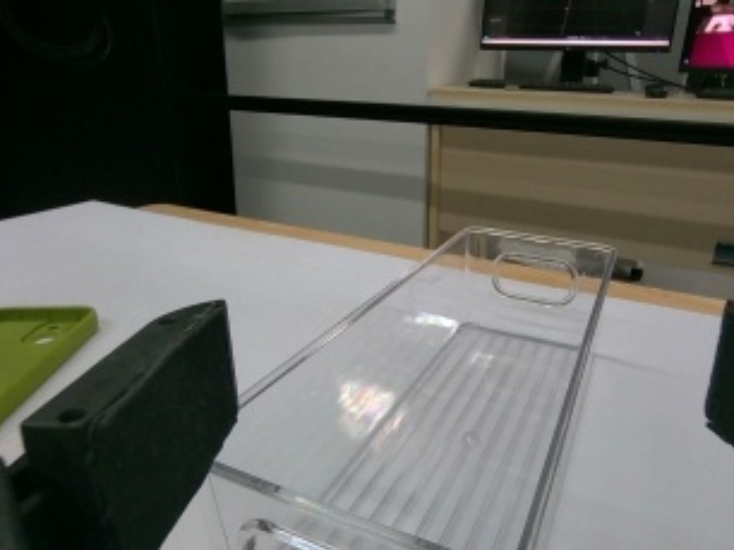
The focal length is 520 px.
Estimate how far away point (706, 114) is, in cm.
121.9
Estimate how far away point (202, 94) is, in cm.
148.0
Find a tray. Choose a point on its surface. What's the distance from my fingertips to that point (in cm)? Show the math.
Where the fingertips would meet: pixel (464, 327), depth: about 11.2 cm
Tray: pixel (387, 469), depth: about 24.1 cm
Ahead = object depth - fingertip depth = 24.1 - 11.2 = 12.9 cm
Right of the fingertips: about -2.5 cm
Down from the fingertips: about 7.5 cm
Distance = sqrt(ahead^2 + right^2 + down^2) = sqrt(12.9^2 + (-2.5)^2 + 7.5^2) = 15.1 cm
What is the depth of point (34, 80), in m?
1.30
